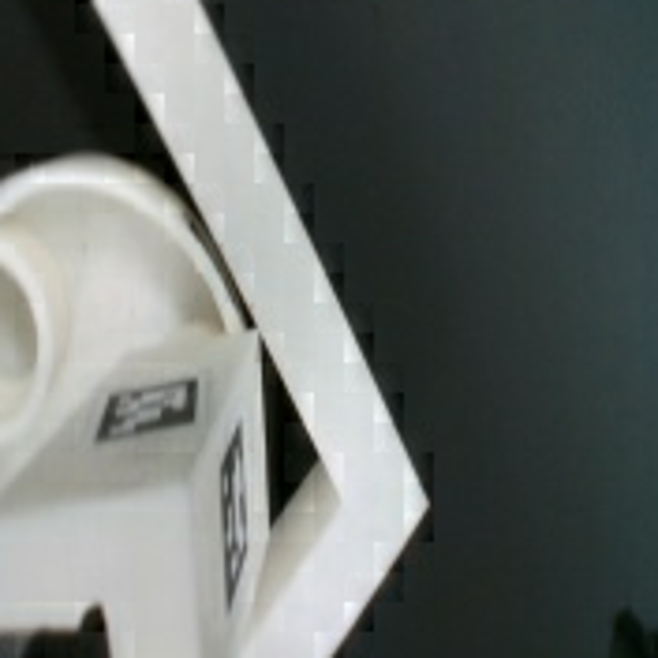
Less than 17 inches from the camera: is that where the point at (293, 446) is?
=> yes
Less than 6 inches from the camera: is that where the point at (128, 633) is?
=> yes
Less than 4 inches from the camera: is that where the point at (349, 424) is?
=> no
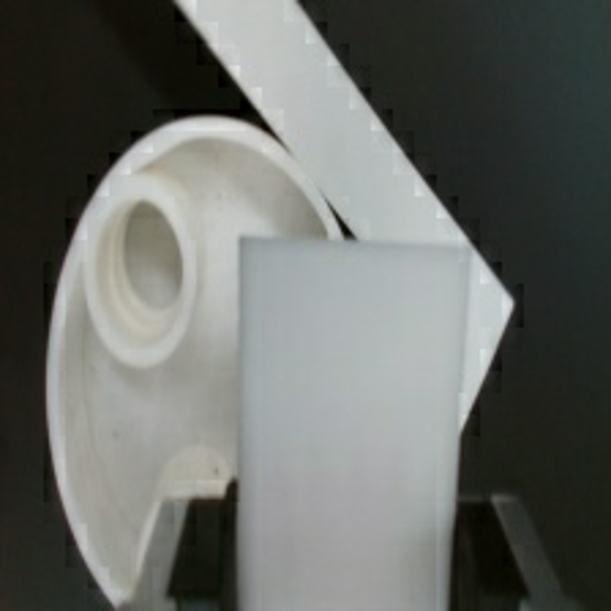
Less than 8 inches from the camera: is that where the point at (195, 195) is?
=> yes
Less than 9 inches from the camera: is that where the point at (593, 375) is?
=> yes
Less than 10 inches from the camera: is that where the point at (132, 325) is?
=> yes
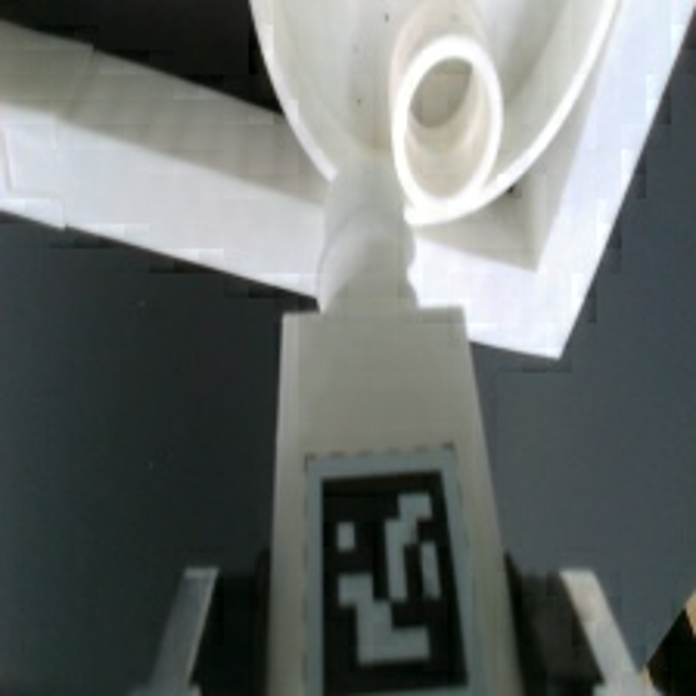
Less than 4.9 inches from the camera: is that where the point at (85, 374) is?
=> no
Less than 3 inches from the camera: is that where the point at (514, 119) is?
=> no
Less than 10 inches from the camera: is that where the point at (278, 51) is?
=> yes
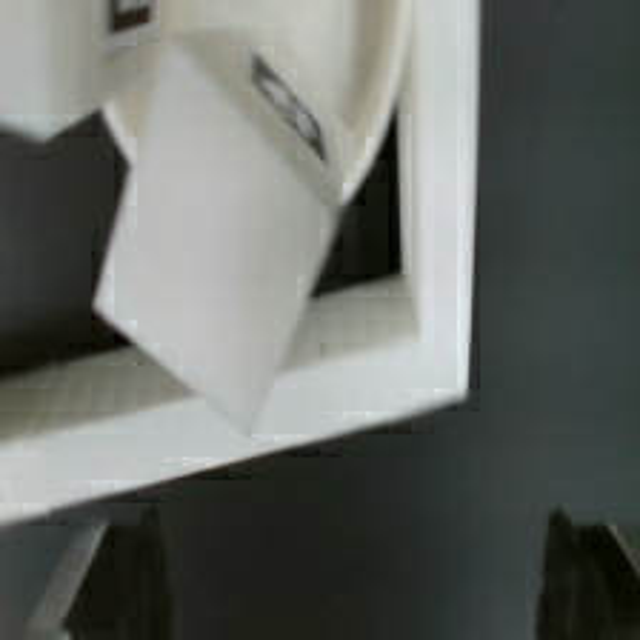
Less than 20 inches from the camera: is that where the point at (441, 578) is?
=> yes
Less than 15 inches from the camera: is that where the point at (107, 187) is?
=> yes
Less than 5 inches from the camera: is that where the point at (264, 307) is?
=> yes
